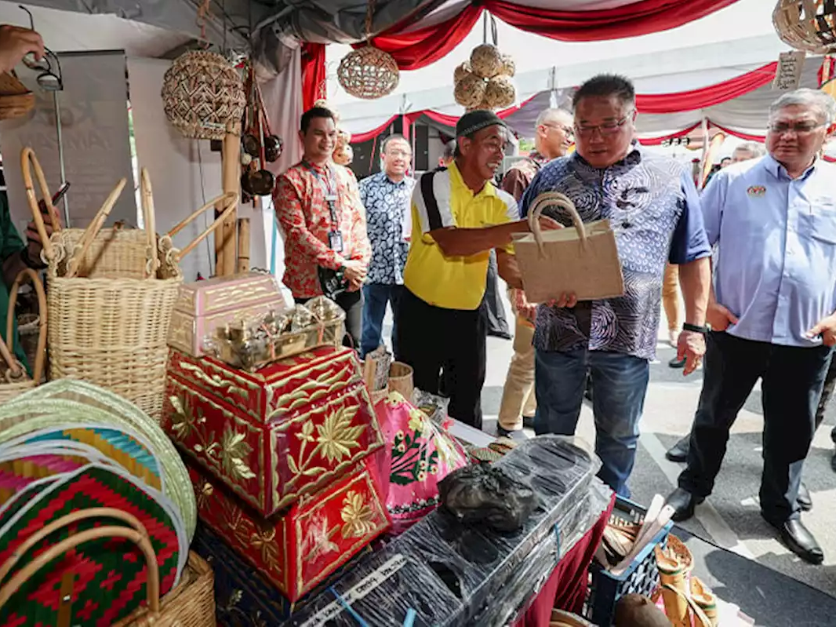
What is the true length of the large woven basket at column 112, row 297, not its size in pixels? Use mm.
528mm
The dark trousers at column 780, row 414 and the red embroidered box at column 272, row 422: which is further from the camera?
the dark trousers
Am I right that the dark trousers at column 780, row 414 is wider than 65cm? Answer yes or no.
no
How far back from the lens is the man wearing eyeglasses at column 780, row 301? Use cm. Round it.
209cm
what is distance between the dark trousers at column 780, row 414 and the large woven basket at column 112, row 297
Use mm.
2309mm
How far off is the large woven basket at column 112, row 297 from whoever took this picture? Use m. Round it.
1.02m
